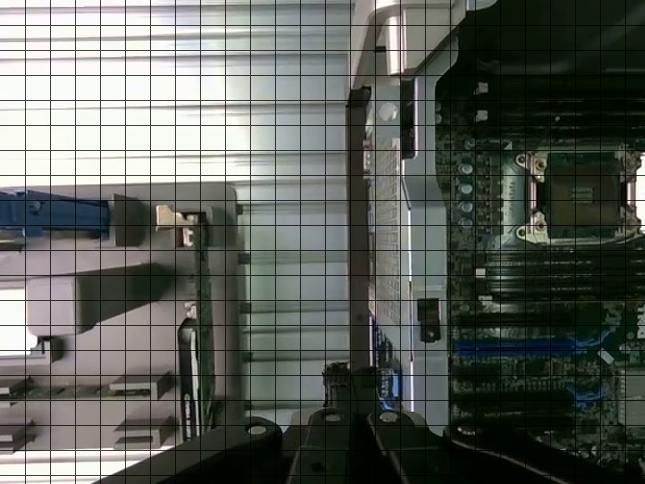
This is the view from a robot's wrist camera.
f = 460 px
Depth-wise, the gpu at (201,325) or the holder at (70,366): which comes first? the gpu
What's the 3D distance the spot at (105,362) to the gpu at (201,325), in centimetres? roughly 12.3cm
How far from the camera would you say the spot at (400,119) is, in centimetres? roughly 21.6cm
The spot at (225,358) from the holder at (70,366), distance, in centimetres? roughly 12.3cm
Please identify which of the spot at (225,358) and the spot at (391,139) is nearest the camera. the spot at (391,139)
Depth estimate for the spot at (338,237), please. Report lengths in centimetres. roughly 36.7cm
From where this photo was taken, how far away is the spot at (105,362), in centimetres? roughly 36.2cm
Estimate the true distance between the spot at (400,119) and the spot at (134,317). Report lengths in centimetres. roughly 26.4cm
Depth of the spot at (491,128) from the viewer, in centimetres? roughly 34.8cm
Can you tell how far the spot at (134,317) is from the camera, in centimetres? roughly 36.3cm
